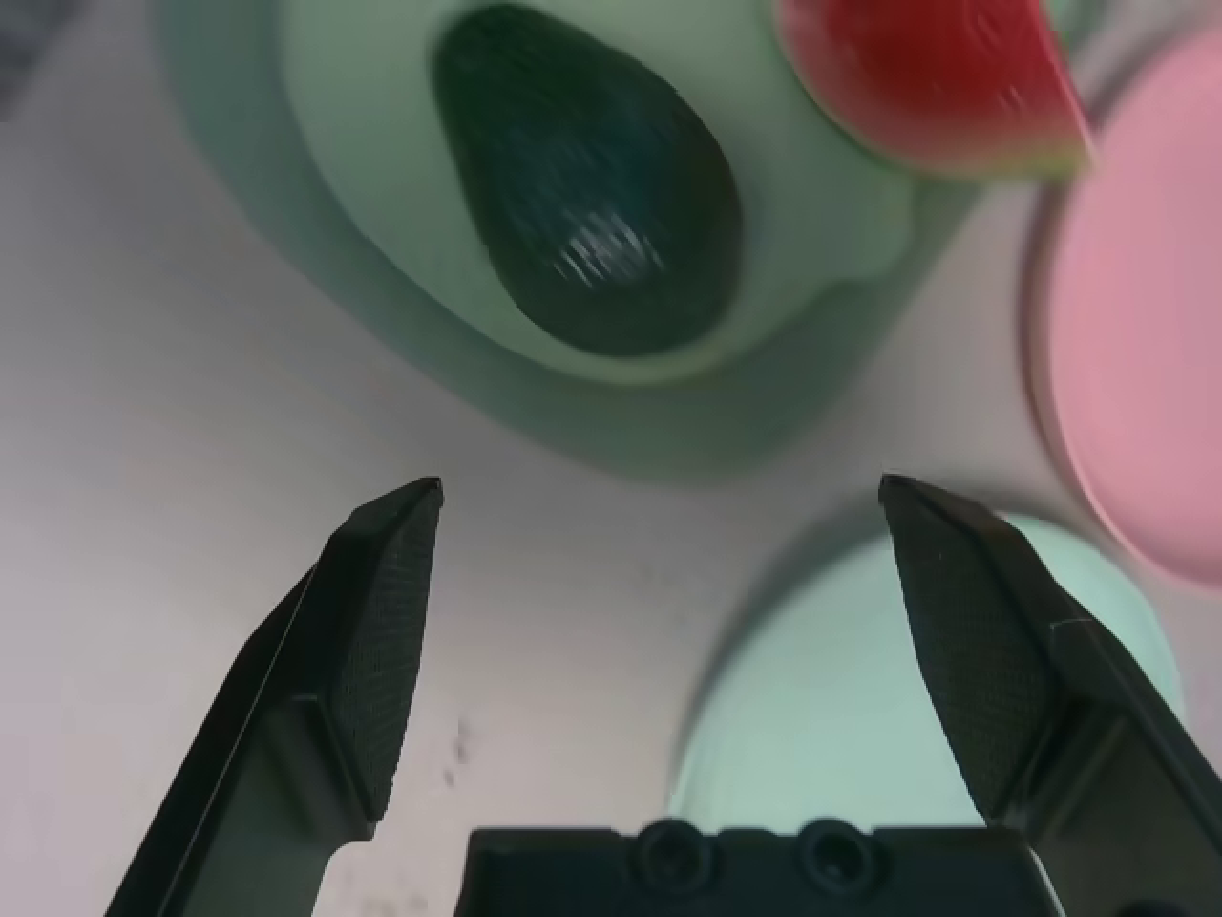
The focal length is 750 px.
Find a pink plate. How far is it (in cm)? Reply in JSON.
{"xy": [1131, 323], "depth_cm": 24.5}
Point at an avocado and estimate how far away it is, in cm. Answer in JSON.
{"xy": [600, 191], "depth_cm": 16.2}
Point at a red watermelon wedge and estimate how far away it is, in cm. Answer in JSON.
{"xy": [957, 86], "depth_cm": 17.6}
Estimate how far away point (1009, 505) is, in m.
0.24
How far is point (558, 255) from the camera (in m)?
0.17
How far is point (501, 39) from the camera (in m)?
0.16
